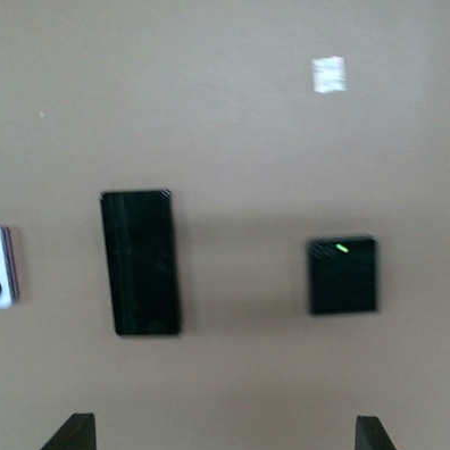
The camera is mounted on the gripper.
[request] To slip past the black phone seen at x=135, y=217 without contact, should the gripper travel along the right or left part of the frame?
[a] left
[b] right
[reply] b
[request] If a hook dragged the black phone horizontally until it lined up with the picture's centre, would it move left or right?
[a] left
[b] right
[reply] b
